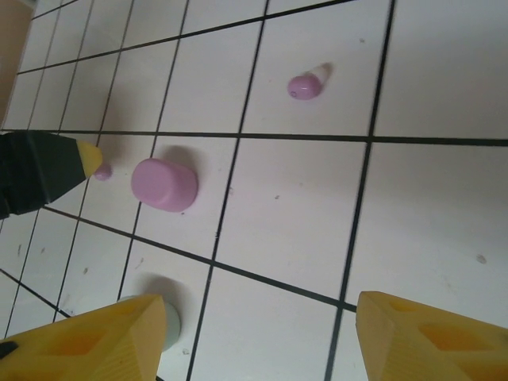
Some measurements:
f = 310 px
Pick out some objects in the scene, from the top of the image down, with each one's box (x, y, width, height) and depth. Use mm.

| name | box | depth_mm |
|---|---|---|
| small pink bead | [287, 73, 35, 27] | 207 |
| black and yellow object | [0, 131, 102, 88] | 243 |
| pink plastic cup | [131, 159, 67, 53] | 245 |

